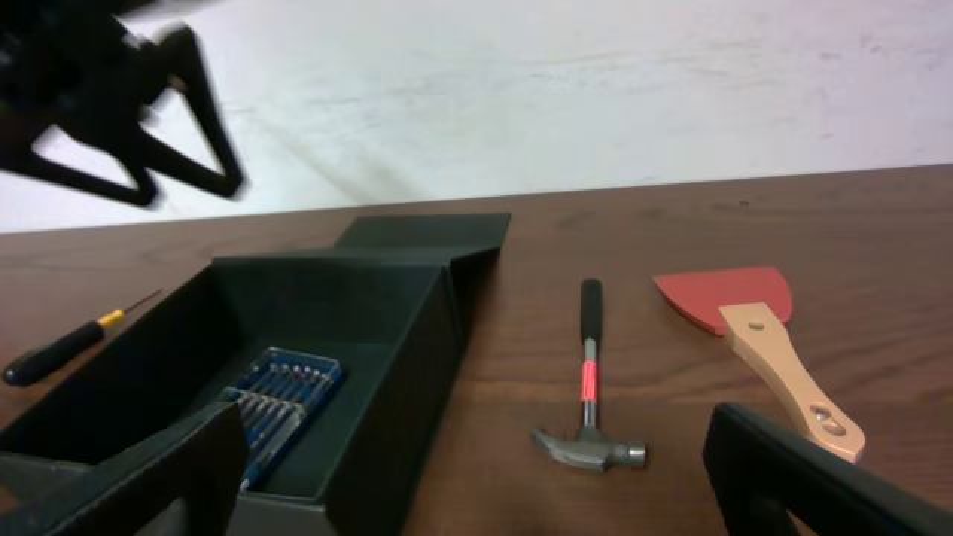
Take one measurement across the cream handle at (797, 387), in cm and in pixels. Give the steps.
Actual span ≈ 12.5 cm
Opposite edges: (732, 306), (856, 460)
Span in pixels = sqrt((856 - 732)^2 + (460 - 306)^2) = 198 px
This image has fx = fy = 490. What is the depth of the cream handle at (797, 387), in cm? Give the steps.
Distance from the camera = focal length * actual span / span in pixels = 490 * 12.5 / 198 = 30.9 cm
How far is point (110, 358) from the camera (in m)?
0.30
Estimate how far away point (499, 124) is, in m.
0.57
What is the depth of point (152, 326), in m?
0.33
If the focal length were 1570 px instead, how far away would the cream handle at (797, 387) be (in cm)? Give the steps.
Distance from the camera = focal length * actual span / span in pixels = 1570 * 12.5 / 198 = 99.1 cm
